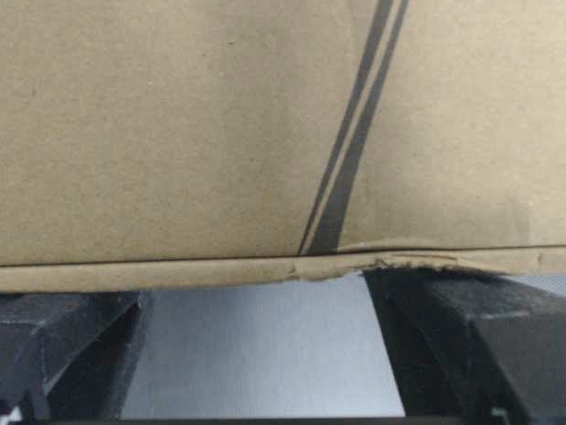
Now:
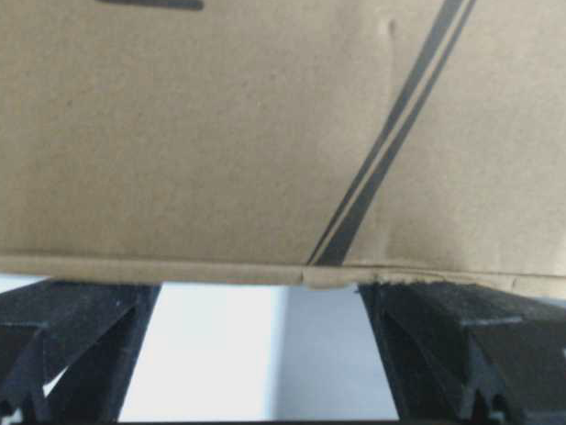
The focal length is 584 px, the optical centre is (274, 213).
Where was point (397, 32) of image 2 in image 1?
out of view
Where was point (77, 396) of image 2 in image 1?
on the gripper
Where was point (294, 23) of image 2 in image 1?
out of view
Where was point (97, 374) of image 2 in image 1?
on the gripper
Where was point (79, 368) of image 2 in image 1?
on the gripper
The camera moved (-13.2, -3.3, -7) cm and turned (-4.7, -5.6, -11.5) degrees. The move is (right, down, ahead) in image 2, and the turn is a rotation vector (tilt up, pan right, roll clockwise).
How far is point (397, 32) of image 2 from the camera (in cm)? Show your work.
Match in image 1: out of view, so can't triangulate
Estimated depth ≈ 12.1 cm
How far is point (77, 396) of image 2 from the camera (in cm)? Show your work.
Match in image 1: it moves with the camera, so can't triangulate
Estimated depth ≈ 12.1 cm
